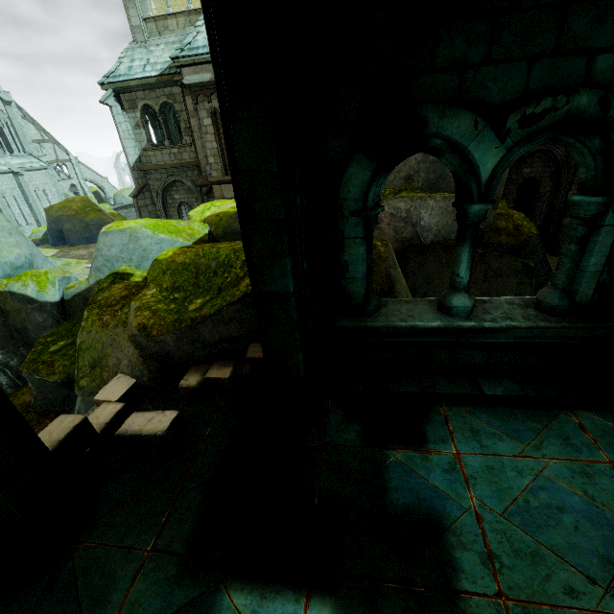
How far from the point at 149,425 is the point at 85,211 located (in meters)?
28.9

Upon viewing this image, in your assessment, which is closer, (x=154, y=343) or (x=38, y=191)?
(x=154, y=343)

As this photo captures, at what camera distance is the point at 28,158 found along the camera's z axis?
32.8 m

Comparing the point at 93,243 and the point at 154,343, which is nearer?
the point at 154,343

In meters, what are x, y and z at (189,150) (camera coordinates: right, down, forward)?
(-5.82, -7.77, 15.20)

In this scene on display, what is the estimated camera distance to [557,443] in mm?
3010

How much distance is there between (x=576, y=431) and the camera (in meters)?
3.11

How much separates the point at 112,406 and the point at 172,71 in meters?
15.4

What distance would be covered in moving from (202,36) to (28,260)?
10.3 meters

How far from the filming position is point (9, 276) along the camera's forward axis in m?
6.36

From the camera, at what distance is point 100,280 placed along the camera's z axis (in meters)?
6.30

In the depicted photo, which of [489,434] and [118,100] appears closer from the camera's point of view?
[489,434]

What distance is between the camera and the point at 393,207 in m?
8.65

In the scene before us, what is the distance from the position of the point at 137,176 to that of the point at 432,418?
17991 millimetres

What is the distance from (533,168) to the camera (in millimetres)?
13828

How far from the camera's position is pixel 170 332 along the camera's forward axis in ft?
13.5

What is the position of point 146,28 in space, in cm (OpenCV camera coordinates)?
(-731, -1268, 1397)

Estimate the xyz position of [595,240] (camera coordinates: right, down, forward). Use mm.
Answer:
(2687, -621, 2861)

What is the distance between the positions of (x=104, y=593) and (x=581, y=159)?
17.0 ft

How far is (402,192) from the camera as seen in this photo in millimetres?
8758

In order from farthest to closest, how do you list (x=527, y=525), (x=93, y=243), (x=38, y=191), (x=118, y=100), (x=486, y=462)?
(x=38, y=191), (x=93, y=243), (x=118, y=100), (x=486, y=462), (x=527, y=525)

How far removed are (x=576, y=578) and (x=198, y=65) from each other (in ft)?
51.0

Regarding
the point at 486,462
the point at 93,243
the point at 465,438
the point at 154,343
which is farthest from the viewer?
the point at 93,243
